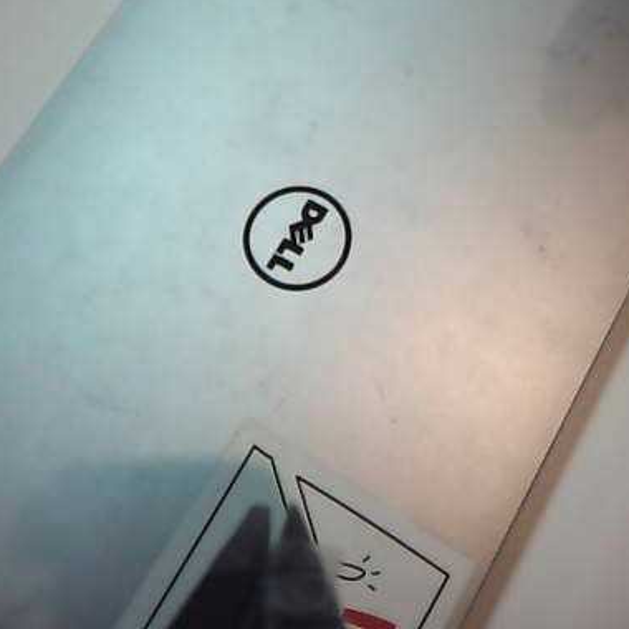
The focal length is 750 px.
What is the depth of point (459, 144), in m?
0.284
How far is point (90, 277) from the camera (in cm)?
27.6
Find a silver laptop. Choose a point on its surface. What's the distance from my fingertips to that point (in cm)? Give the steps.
Where the fingertips would meet: pixel (275, 534), depth ≈ 9.5 cm
Silver laptop: pixel (340, 199), depth ≈ 28.0 cm
Ahead = object depth - fingertip depth = 28.0 - 9.5 = 18.5 cm
Right of the fingertips ≈ 0.6 cm
Down from the fingertips ≈ -5.1 cm
Distance = √(ahead² + right² + down²) = √(18.5² + 0.6² + (-5.1)²) = 19.2 cm
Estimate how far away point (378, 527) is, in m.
0.251
